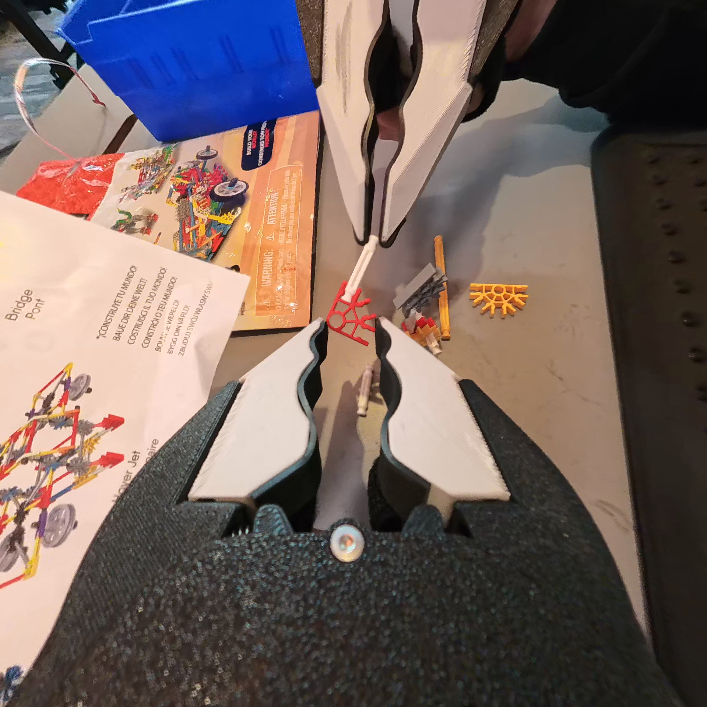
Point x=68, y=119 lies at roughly 40.5 cm from the camera.
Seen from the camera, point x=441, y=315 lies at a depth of 20.8 cm.
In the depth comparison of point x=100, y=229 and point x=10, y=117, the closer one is point x=100, y=229.
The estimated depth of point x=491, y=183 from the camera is 25.0 cm.
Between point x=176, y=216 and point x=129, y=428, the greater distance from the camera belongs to point x=176, y=216.
